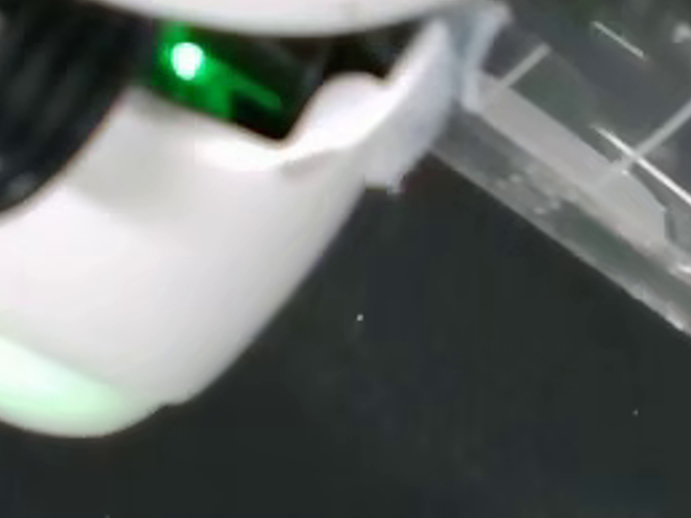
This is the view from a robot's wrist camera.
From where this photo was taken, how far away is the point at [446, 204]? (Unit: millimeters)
257mm
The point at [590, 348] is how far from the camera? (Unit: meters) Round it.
0.26m
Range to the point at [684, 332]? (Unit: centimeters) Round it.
26cm
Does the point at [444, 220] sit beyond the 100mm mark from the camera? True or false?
true
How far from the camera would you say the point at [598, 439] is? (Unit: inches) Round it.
10in
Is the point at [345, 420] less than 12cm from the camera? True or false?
false
